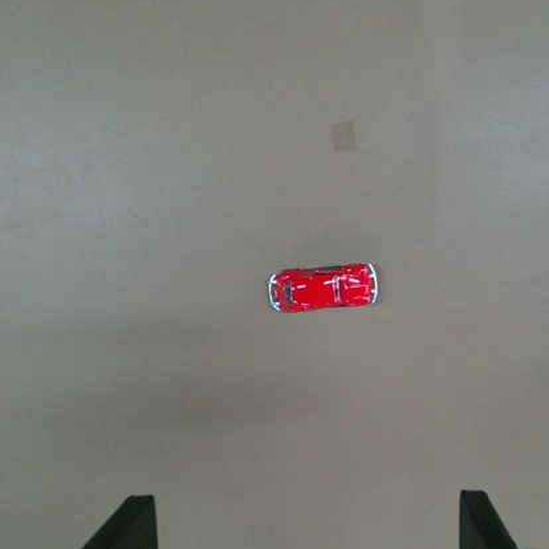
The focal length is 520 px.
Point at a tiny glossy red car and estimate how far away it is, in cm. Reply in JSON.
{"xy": [341, 285], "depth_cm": 54.4}
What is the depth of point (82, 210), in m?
0.56
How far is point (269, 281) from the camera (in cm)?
56.7
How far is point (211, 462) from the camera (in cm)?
60.7
